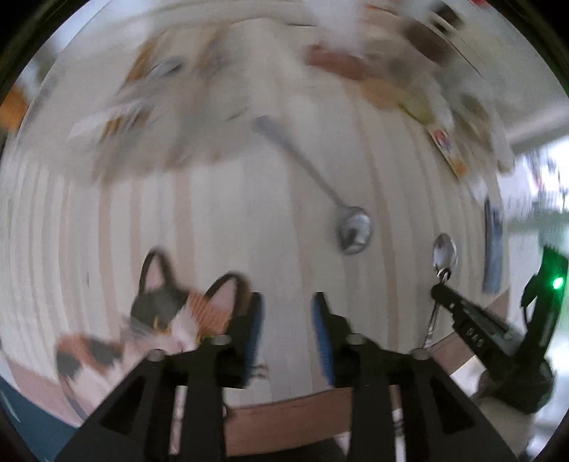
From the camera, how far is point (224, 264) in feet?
0.569

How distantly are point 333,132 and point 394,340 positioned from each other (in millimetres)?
235

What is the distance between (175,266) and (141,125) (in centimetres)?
14.7

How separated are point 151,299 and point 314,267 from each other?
0.147 meters

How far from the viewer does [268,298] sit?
0.179 metres

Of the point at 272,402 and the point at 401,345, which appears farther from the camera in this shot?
the point at 401,345

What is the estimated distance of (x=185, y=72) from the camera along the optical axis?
173 millimetres

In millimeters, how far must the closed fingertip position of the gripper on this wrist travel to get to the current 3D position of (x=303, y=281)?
57

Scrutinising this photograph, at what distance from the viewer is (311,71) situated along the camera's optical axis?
0.667 feet

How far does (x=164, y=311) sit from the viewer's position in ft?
0.521

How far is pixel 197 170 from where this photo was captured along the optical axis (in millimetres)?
173

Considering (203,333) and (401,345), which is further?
(401,345)

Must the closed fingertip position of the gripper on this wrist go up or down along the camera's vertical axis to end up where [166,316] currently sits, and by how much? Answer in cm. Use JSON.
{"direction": "down", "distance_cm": 3.0}

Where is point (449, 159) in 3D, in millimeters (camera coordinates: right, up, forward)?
(236, 117, 234)

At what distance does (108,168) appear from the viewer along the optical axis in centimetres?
15.3

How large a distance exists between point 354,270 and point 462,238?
0.197 meters

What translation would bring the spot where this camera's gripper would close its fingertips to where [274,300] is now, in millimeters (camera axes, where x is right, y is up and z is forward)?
(-9, -16, 49)

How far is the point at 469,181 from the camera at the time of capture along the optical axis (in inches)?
10.01

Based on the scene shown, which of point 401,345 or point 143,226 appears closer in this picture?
point 143,226

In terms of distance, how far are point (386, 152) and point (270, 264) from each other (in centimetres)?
17.9

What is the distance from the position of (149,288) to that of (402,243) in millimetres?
250

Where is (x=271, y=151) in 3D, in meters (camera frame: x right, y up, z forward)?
(-0.013, 0.081, 0.187)

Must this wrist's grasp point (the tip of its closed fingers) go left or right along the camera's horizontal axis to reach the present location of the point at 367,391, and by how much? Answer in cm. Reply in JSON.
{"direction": "right", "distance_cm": 2.5}

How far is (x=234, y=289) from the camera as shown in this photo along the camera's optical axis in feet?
0.569

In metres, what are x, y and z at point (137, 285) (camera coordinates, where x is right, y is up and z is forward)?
(-0.130, -0.039, 0.155)
